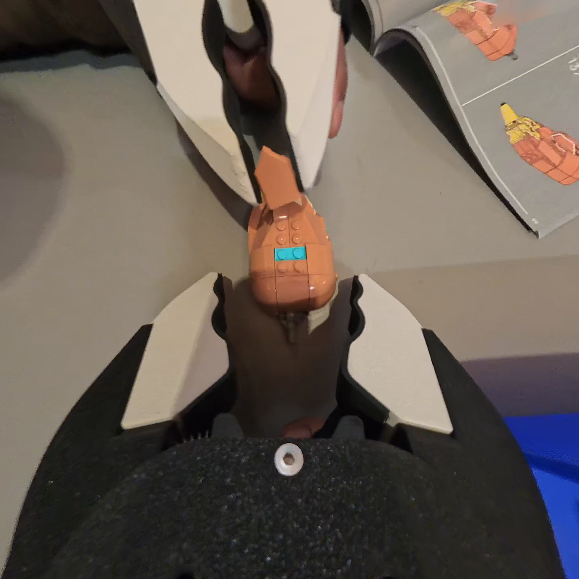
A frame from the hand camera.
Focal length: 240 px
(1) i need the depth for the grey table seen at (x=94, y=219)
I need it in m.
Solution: approx. 0.169 metres
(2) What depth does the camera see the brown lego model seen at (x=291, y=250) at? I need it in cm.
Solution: approx. 12.5 centimetres
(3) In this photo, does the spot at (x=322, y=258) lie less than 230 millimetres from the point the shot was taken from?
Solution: yes
